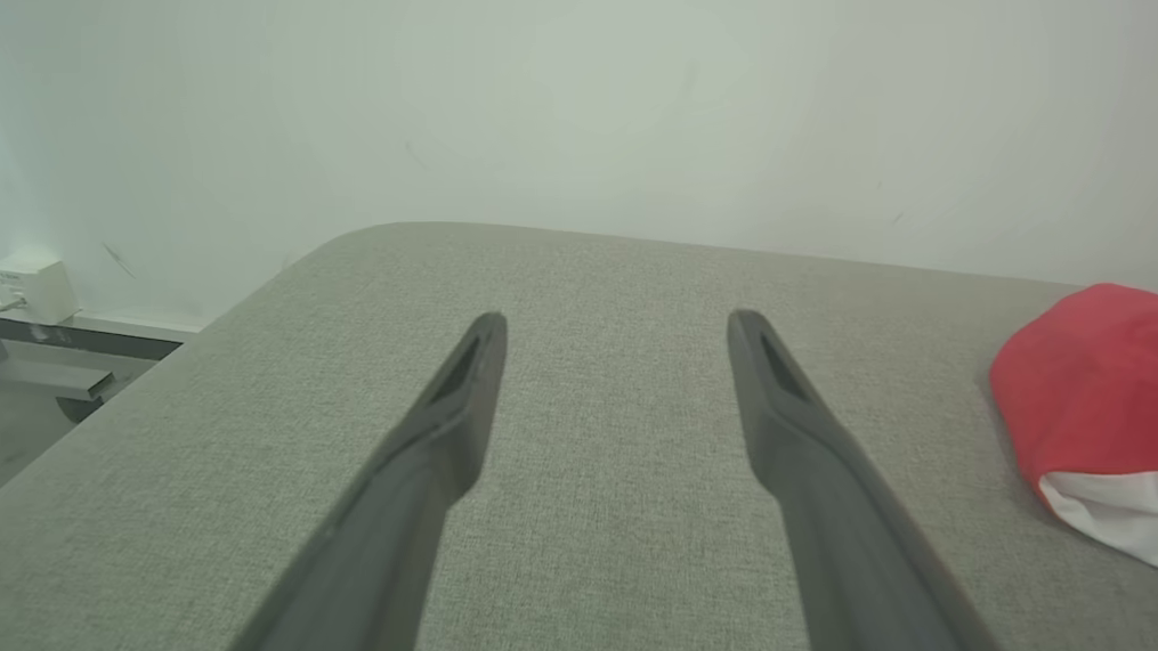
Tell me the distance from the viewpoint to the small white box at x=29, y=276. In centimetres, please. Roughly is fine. ~72 centimetres.
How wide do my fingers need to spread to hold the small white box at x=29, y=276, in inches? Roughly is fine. ~4 inches.
